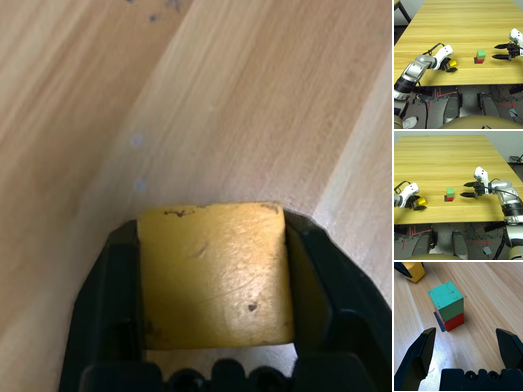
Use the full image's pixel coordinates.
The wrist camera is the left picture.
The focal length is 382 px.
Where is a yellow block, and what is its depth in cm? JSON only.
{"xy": [216, 276], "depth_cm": 10.6}
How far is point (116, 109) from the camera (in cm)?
14.9
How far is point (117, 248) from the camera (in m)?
0.102
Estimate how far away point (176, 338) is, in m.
0.105
